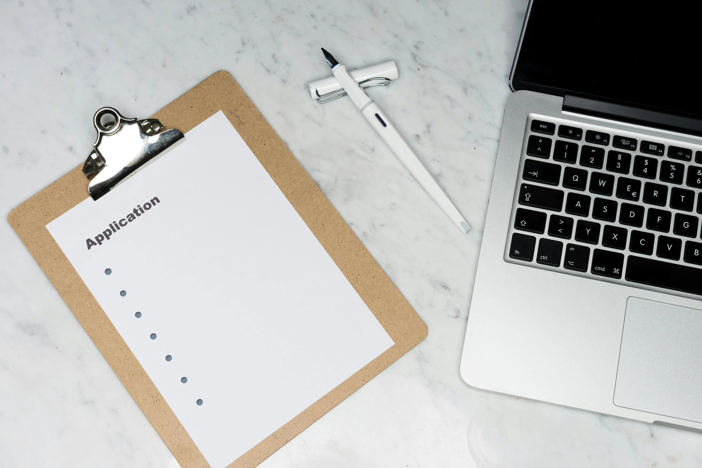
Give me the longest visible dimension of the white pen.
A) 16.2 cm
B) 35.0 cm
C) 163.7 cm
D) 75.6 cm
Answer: A) 16.2 cm
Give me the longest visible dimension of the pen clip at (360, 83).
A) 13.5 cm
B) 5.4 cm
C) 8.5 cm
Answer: B) 5.4 cm
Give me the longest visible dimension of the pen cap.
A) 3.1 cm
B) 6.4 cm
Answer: B) 6.4 cm
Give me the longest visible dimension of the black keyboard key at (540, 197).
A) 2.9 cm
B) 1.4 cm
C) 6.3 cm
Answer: A) 2.9 cm
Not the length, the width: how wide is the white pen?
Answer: 1.1 cm.
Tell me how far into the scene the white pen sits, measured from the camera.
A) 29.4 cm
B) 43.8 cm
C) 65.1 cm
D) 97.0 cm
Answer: B) 43.8 cm
